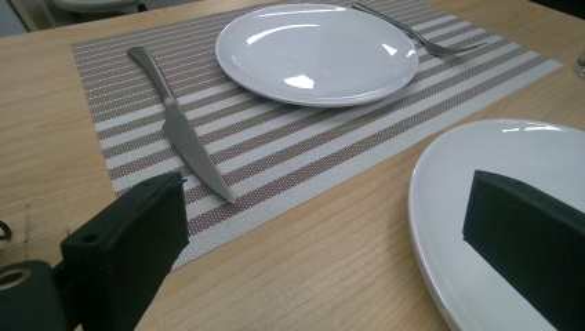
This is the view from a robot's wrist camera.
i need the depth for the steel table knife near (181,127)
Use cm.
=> 23.2
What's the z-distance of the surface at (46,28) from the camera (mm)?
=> 1284
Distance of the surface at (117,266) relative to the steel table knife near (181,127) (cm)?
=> 18.6
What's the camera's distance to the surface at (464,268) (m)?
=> 0.165
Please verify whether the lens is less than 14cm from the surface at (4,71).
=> no
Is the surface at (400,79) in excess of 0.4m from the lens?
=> no
